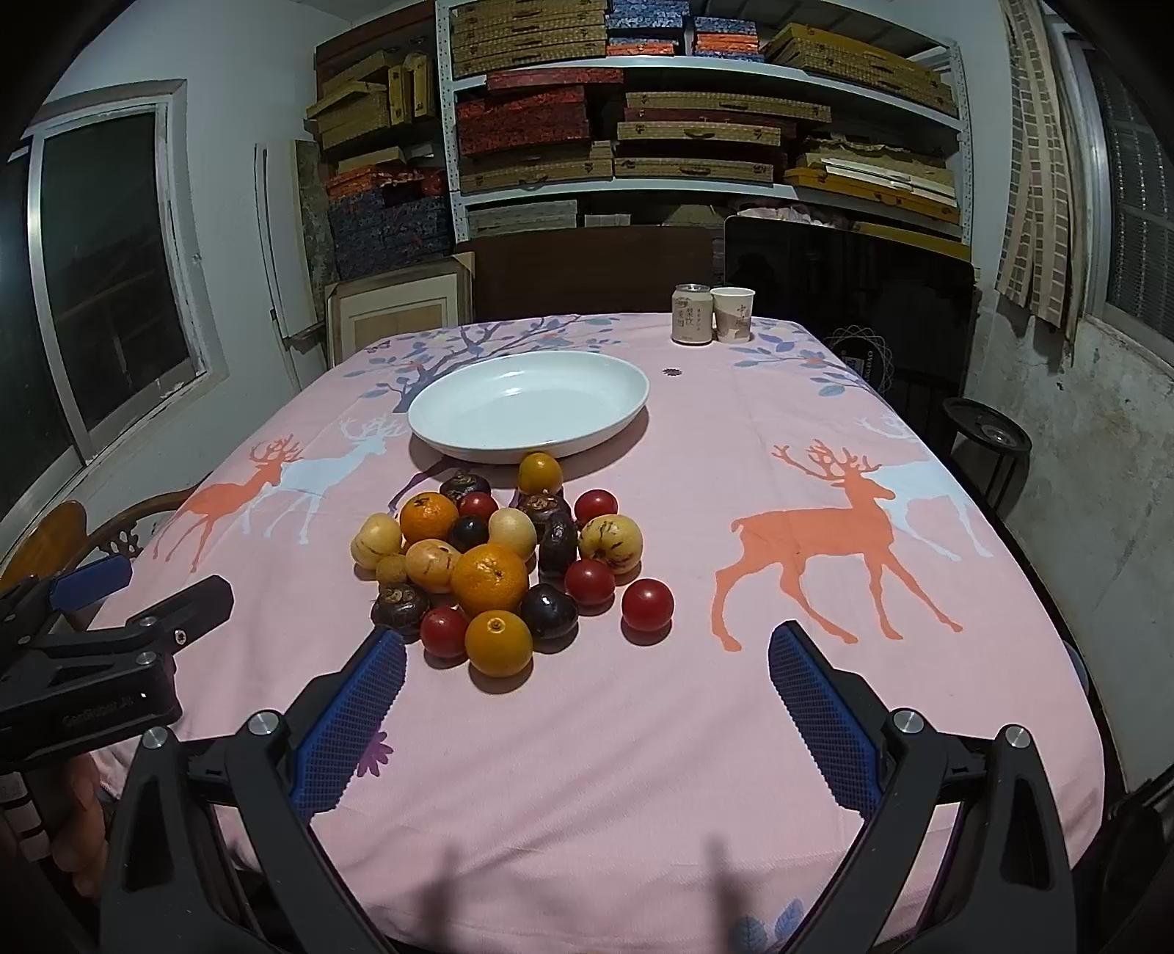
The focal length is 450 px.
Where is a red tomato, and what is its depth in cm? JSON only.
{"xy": [646, 604], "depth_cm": 25.0}
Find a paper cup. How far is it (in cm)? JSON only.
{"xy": [731, 303], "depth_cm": 63.0}
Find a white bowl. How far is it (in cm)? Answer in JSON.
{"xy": [556, 402], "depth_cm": 50.3}
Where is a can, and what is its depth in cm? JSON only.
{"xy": [690, 299], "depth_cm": 62.8}
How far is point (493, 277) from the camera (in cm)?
143.3
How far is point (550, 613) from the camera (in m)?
0.247
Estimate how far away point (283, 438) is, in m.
0.482
